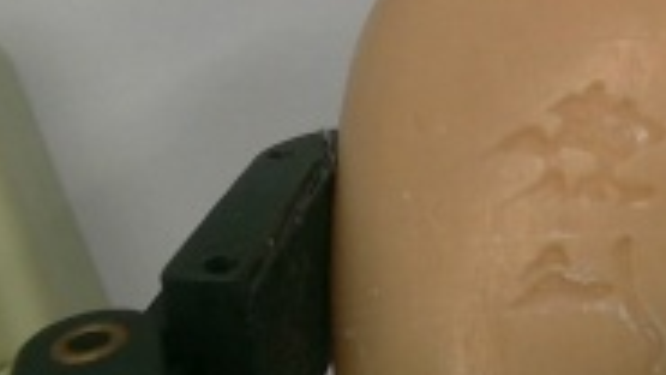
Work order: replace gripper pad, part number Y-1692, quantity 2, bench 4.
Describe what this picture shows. A dark gripper finger rests against the side of a smooth, rounded tan object with markings pressed into its surface, in front of a plain pale grey background.
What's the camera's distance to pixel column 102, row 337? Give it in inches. 2.9 inches
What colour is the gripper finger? Black
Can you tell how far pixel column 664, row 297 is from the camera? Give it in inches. 2.8 inches
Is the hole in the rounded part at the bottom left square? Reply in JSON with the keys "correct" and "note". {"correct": false, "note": "The hole is round, not square."}
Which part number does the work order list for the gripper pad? Y-1692
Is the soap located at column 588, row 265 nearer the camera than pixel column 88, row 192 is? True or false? true
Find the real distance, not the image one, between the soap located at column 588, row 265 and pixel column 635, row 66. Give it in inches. 0.9 inches
